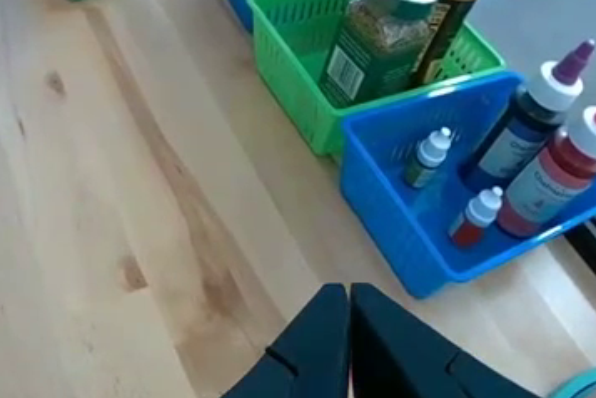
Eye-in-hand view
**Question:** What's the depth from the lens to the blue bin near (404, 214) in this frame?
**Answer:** It's about 0.285m away.

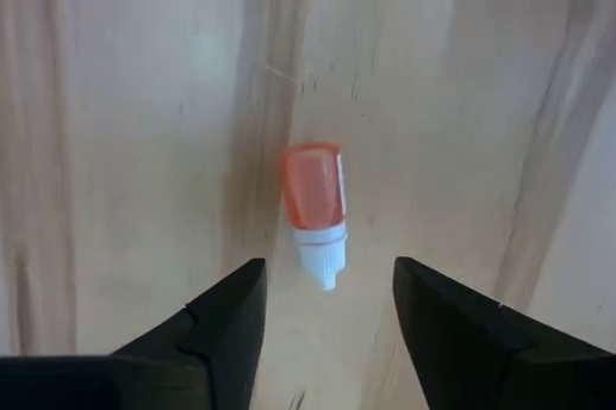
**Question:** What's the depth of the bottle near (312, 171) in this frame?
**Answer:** It's about 0.123m away.

